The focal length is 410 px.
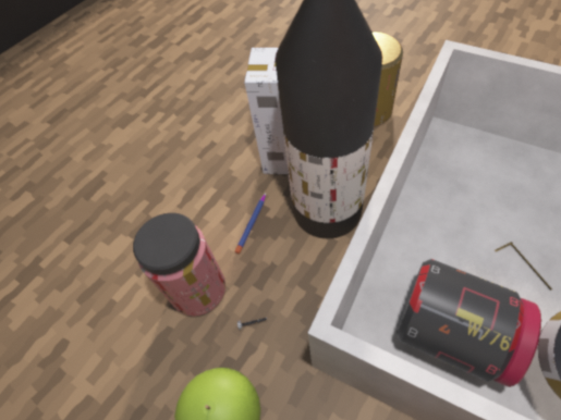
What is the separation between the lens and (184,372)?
0.44 meters

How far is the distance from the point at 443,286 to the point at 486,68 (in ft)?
0.96

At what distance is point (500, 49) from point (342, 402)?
60.0 cm

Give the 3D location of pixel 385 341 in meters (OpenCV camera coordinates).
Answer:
(0.109, 0.136, 0.430)

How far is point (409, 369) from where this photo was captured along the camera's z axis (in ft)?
1.00

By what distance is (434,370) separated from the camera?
41.1 centimetres

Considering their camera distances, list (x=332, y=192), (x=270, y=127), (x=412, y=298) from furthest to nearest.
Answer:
(x=270, y=127)
(x=332, y=192)
(x=412, y=298)

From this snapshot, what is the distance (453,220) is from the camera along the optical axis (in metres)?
0.50

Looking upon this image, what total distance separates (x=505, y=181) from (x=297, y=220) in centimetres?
27.4

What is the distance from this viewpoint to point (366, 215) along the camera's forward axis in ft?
1.24

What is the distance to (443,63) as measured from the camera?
477 mm

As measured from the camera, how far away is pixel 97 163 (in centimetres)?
60.1

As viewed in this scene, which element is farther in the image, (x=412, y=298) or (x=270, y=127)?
(x=270, y=127)

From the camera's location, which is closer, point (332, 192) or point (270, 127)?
point (332, 192)

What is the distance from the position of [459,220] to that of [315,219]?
7.10 inches

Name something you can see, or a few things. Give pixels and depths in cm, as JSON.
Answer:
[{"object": "jar", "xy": [471, 323], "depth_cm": 35.0}, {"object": "bottle", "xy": [328, 98], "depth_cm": 31.1}]

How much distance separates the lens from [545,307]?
43.2 centimetres

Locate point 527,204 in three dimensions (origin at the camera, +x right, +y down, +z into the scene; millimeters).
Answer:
(307, -7, 498)
